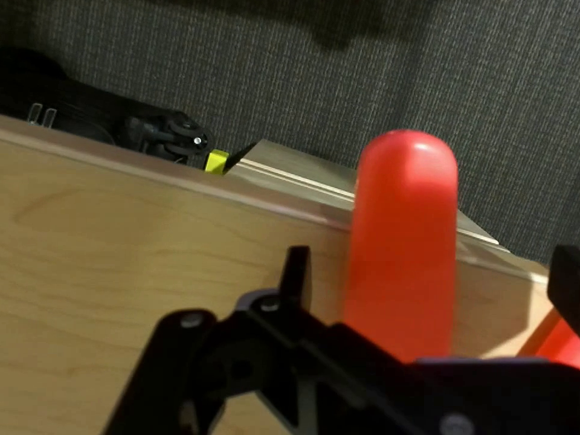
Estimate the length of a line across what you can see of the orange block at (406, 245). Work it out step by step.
Physical size ~ 3.9 cm
Edges: (349, 241), (456, 249)
Size in the image = sqrt((456 - 349)**2 + (249 - 241)**2) = 107 px
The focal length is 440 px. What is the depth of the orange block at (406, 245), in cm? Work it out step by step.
Depth = focal length * physical size / size in the image = 440 * 3.9 / 107 = 16.0 cm
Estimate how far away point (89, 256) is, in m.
0.17
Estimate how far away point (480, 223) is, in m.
1.03
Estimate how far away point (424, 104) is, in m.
0.94
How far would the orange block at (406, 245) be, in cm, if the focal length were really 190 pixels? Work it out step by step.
Depth = focal length * physical size / size in the image = 190 * 3.9 / 107 = 6.9 cm
